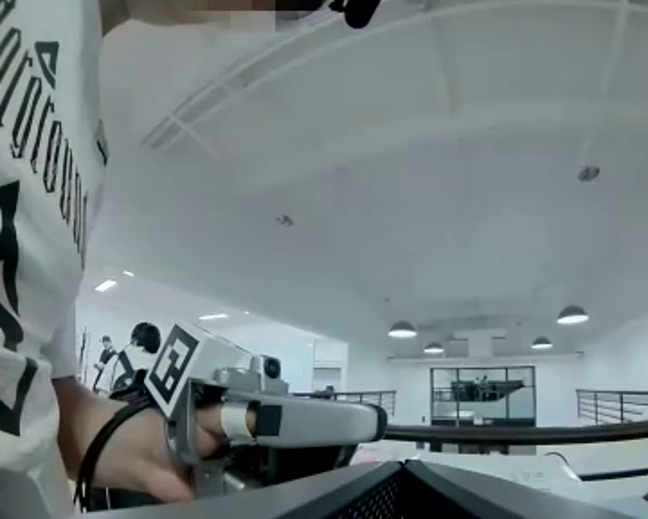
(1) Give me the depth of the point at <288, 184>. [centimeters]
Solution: About 367.1 cm.
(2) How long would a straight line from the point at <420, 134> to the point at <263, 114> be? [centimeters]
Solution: About 155.3 cm.
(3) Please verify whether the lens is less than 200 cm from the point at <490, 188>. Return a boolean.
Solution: False
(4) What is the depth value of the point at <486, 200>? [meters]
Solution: About 3.246 m.
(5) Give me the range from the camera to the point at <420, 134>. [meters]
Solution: About 2.705 m.
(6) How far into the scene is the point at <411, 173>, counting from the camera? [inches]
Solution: About 126.6 in.
